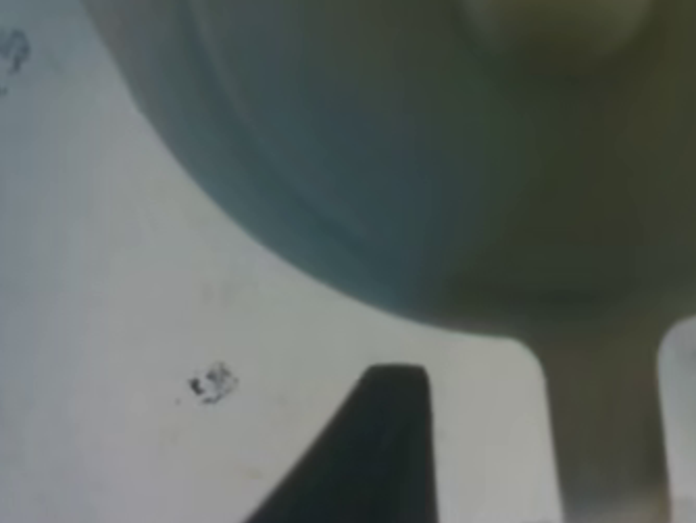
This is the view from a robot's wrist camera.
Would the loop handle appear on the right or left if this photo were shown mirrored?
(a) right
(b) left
(b)
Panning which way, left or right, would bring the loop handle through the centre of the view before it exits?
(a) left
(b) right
(b)
